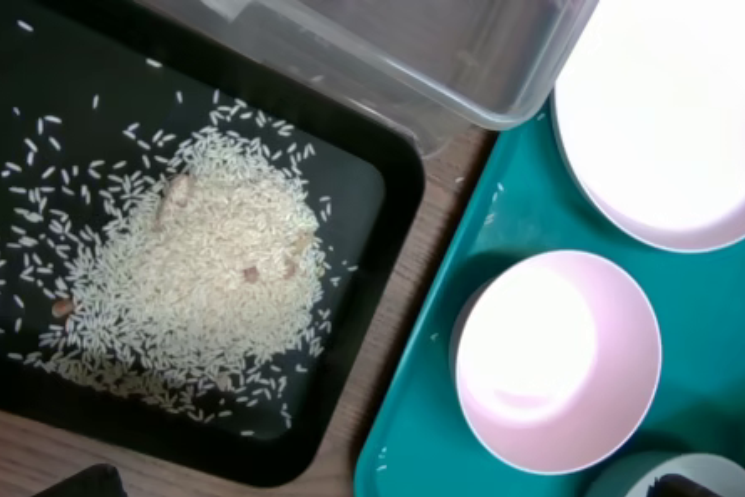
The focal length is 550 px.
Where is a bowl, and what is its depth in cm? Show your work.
Position in the image: (556, 357)
Endpoints: (456, 384), (660, 340)
Size in the image = √((660 - 456)² + (384 - 340)²) = 209 px
Real size ≈ 11.5 cm
Distance = focal length × real size / size in the image = 550 × 11.5 / 209 = 30.3 cm
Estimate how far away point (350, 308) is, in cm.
30.4
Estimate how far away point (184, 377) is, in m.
0.29
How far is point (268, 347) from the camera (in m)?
0.30
